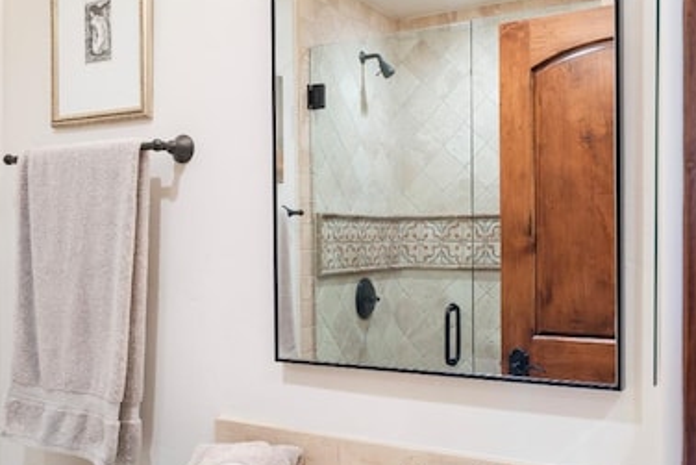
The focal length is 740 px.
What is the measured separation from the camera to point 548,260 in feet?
4.04

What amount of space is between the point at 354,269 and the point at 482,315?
0.26 metres

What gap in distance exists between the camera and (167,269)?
1594 millimetres

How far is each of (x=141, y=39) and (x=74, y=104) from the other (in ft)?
0.80

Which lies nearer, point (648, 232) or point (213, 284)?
point (648, 232)

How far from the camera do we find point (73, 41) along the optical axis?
171cm

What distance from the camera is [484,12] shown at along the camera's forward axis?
1290 mm

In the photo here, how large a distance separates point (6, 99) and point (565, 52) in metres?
1.36

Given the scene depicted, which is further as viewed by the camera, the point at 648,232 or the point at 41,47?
the point at 41,47

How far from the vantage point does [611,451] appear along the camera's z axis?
1.18m

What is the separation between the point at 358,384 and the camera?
1391 mm

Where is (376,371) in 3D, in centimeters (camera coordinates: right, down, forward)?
(5, 26, 137)

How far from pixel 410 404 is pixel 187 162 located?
0.69 metres

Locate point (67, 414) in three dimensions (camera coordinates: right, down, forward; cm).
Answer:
(-60, 39, 152)

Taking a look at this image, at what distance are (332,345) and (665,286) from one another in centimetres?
97

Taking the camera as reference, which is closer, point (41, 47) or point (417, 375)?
point (417, 375)

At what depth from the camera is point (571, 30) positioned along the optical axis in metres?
1.22

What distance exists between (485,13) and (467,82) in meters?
0.12

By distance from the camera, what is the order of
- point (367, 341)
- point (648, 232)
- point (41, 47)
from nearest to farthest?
point (648, 232) < point (367, 341) < point (41, 47)

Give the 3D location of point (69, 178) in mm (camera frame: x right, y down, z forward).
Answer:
(-605, -117, 1564)

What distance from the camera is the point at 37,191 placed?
160 cm

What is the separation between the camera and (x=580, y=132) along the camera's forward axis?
1.21m

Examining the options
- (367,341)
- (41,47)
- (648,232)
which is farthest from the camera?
(41,47)
